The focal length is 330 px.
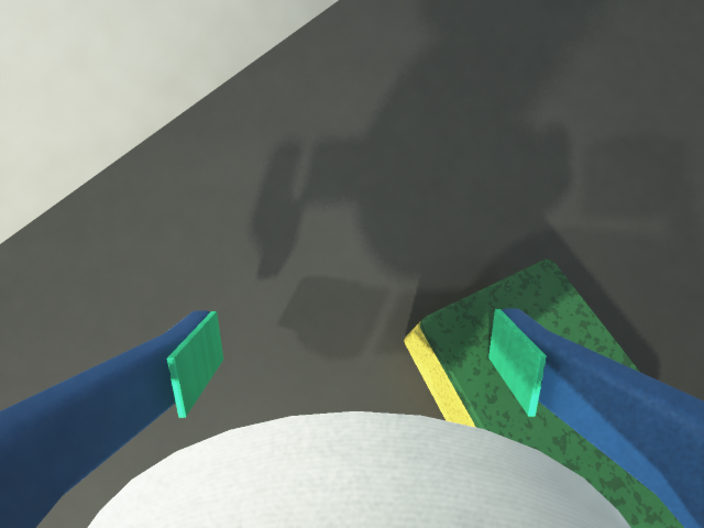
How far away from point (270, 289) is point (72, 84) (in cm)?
39.2

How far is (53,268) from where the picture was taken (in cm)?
17.5

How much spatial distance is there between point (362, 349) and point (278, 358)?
0.138 feet

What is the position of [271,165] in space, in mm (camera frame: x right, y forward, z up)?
(-52, 214, 64)

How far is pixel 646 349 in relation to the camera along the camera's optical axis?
0.180 m

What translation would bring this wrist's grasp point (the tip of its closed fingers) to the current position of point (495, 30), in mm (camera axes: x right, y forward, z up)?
(127, 165, 237)

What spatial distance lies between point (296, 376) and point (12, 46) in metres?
0.421

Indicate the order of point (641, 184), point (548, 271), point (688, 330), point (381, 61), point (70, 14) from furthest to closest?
point (70, 14), point (381, 61), point (641, 184), point (688, 330), point (548, 271)

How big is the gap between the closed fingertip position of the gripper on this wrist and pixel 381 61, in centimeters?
23.5

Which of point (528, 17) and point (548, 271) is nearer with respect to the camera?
point (548, 271)

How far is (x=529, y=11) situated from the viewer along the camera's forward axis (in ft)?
1.025

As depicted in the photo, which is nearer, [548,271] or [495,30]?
[548,271]

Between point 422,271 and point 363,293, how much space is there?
0.037m

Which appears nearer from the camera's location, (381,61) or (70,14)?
(381,61)

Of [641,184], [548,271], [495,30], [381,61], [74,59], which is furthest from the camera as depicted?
[74,59]

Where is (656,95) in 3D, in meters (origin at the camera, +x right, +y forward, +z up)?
(0.251, 0.273, 0.140)

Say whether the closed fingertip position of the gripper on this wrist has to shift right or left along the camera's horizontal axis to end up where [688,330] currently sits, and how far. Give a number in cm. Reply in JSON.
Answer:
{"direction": "right", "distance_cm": 18.8}

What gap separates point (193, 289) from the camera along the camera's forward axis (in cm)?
17.6

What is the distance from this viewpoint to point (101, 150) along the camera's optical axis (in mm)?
436

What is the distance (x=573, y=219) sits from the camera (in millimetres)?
213

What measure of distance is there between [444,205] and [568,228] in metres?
0.079

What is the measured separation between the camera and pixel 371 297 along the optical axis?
0.594 ft

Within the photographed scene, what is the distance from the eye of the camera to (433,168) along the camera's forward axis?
223 mm

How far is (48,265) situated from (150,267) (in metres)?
0.052

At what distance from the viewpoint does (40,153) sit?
0.380 m

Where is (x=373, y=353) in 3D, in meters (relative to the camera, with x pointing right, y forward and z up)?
(0.011, 0.168, -0.046)
